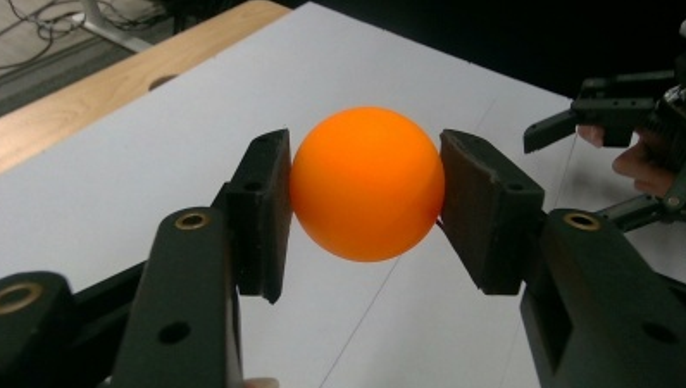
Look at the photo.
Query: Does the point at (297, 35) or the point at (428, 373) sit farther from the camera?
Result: The point at (297, 35).
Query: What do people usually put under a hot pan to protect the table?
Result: A trivet or heatproof mat
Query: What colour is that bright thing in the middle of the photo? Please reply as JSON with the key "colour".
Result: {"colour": "orange"}
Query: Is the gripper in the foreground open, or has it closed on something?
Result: Closed on an object
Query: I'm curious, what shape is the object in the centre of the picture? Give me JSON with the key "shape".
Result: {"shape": "sphere"}
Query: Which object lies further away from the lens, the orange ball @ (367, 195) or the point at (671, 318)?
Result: The orange ball @ (367, 195).
